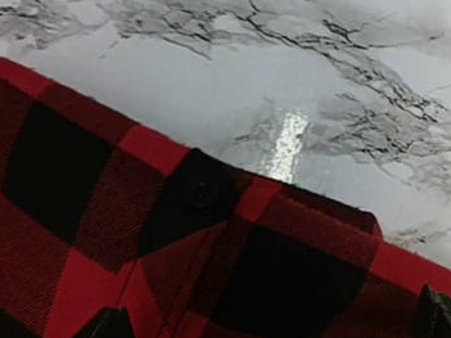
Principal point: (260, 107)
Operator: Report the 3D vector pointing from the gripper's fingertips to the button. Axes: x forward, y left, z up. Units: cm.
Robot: 4.4, 2.0, 2.5
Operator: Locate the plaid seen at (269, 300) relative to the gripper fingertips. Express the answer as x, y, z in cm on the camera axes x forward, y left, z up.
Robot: 4.2, -0.2, -1.1
